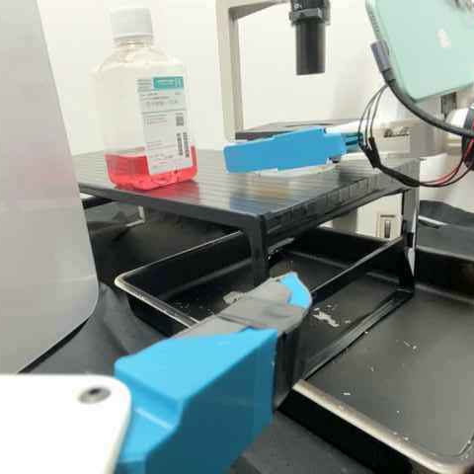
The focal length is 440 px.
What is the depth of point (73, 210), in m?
0.441
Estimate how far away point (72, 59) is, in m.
1.083
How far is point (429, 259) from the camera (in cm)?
47.9
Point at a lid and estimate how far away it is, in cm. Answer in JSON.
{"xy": [129, 20], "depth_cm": 39.7}
